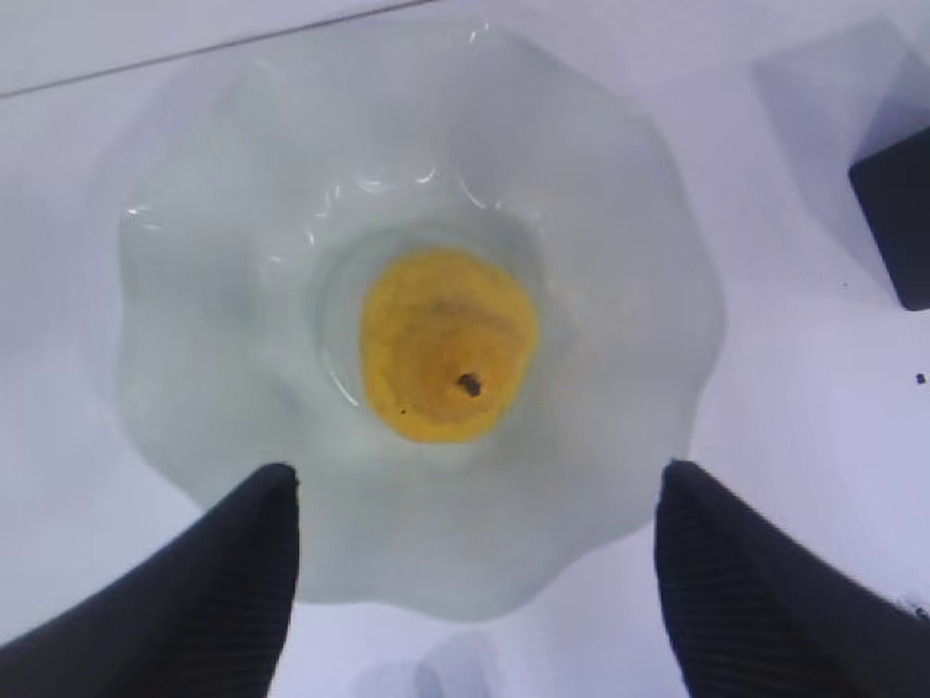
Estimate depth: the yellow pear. Approx. 29 centimetres.
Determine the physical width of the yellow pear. Approx. 7 centimetres.
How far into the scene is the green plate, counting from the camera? Approx. 28 centimetres.
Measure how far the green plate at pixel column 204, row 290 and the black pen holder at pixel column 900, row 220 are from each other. Approx. 29 centimetres.
